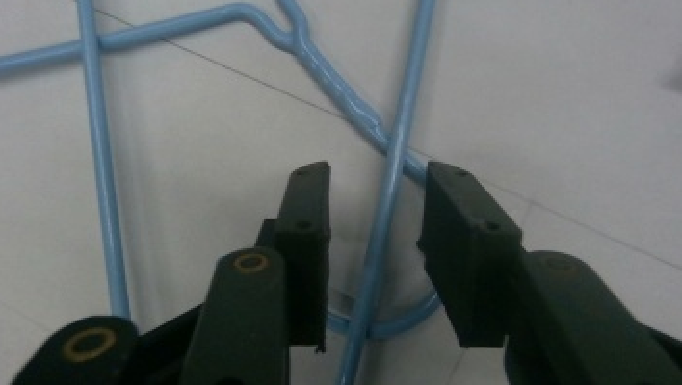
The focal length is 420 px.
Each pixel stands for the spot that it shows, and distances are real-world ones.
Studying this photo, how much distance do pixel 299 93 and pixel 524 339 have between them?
8.5 centimetres

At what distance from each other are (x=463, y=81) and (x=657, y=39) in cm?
5.4

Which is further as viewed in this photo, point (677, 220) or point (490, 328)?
point (677, 220)

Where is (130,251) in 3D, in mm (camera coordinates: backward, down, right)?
(-122, 17, -62)

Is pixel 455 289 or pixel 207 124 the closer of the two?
pixel 455 289

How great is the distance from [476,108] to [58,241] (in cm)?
12.8

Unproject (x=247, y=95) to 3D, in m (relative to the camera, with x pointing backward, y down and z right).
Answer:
(-0.121, -0.028, -0.027)

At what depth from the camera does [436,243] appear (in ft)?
0.28

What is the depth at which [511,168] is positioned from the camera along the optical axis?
0.376 ft

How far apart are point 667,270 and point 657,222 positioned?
0.01 metres

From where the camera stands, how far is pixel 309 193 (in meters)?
0.08

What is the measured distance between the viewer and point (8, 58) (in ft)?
0.41

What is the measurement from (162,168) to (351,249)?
60 mm

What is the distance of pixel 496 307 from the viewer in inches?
2.88

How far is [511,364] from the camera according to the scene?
7.0 centimetres

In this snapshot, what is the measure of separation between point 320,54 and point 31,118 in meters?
0.09

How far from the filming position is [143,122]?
0.404 ft

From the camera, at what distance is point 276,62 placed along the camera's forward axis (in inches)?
4.75

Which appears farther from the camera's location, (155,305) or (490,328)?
(155,305)

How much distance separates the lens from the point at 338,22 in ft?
0.39

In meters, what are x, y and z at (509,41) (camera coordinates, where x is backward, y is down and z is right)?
(-0.116, -0.043, 0.047)
